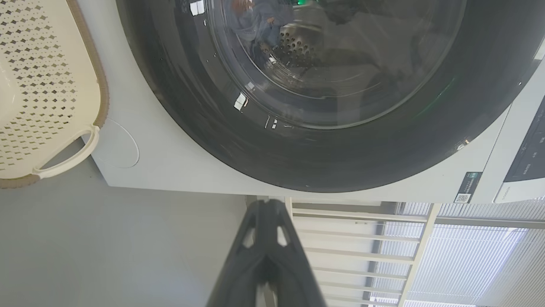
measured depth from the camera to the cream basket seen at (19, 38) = 15.1 inches
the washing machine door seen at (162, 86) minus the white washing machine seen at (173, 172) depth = -5.7 inches
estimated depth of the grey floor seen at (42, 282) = 17.9 inches
